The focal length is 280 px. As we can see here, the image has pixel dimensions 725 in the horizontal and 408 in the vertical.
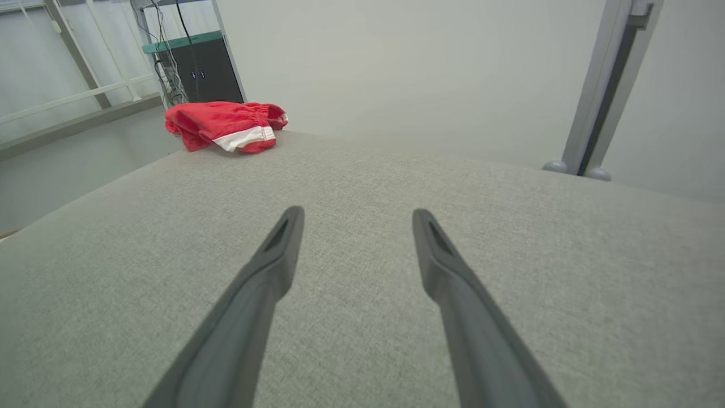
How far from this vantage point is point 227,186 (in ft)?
1.073

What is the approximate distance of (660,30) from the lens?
36.8cm

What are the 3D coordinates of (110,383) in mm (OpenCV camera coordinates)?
(-145, 105, 150)

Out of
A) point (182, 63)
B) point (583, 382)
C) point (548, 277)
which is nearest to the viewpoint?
point (583, 382)

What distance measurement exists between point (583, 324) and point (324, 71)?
2.462ft

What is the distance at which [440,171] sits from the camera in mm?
314

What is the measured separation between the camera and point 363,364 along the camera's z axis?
5.59 inches

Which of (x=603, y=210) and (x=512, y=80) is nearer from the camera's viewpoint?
(x=603, y=210)

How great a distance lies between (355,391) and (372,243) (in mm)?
103

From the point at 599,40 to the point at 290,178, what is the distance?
516 mm

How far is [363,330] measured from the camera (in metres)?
0.157

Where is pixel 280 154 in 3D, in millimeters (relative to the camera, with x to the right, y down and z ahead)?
(-118, -67, 402)

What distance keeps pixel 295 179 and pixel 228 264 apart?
13.7 centimetres

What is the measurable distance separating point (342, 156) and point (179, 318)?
258 mm

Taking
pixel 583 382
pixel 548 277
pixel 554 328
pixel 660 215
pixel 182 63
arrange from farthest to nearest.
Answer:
pixel 182 63 → pixel 660 215 → pixel 548 277 → pixel 554 328 → pixel 583 382

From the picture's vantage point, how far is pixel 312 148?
417 millimetres

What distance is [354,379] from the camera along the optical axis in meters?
0.136

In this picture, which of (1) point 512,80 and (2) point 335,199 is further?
(1) point 512,80

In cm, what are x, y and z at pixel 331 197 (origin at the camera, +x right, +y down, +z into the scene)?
(-3.0, -0.3, 28.1)

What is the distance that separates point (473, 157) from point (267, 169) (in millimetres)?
464

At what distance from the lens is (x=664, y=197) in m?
0.241

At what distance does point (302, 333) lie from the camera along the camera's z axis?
160 mm

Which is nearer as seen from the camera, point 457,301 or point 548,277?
point 457,301
